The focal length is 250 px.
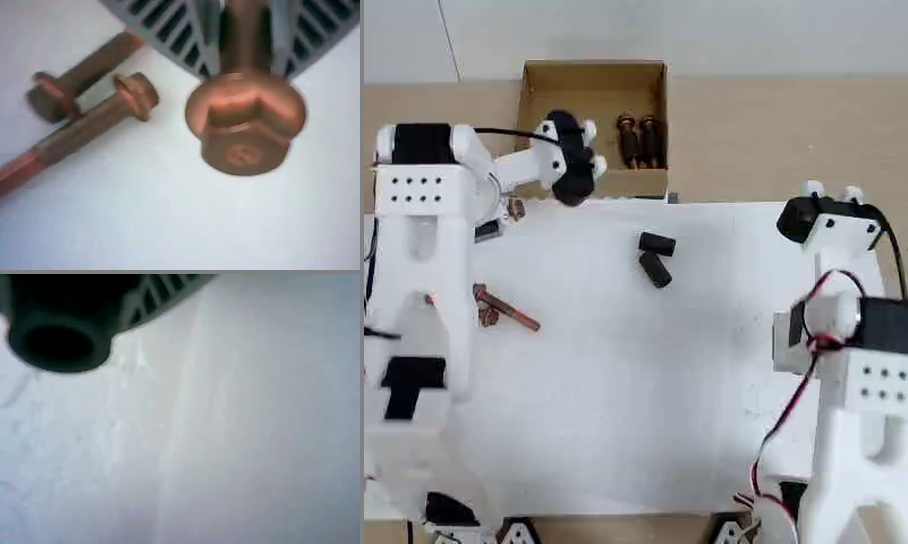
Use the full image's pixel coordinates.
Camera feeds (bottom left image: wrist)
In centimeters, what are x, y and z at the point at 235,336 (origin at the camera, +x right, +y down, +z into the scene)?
(4.2, -6.3, 21.9)

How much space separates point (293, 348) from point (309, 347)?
0.013 meters

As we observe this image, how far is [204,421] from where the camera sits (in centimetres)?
23.5

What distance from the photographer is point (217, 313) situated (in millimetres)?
216

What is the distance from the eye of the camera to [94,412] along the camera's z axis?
0.776ft

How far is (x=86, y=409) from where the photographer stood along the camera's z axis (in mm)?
236

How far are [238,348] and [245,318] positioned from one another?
25 millimetres

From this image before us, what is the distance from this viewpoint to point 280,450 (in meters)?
0.238

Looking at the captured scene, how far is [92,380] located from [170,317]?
0.089 m

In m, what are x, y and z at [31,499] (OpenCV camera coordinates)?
(-0.154, 0.090, 0.253)

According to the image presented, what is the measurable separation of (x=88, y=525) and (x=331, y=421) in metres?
0.256

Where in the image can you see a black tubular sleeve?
(55, 341)

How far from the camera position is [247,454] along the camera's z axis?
0.240 m

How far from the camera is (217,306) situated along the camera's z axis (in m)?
0.215

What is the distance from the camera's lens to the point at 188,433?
0.779ft
